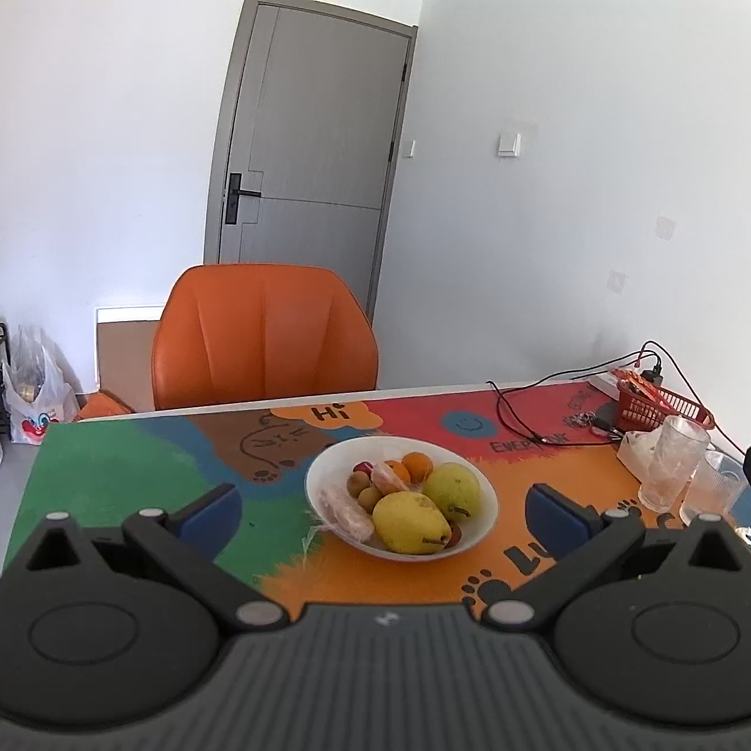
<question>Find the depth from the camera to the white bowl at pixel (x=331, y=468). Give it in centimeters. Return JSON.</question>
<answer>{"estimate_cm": 46.3}</answer>
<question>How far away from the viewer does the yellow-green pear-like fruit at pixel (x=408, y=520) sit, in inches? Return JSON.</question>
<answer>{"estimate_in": 14.2}</answer>
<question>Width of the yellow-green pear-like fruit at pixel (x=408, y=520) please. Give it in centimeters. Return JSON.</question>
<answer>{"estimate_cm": 5.7}</answer>
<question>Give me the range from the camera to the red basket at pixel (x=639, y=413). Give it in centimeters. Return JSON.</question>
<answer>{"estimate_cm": 71.1}</answer>
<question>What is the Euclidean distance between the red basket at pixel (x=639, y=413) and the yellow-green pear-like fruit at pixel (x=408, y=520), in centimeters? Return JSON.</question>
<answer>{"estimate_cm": 58.3}</answer>
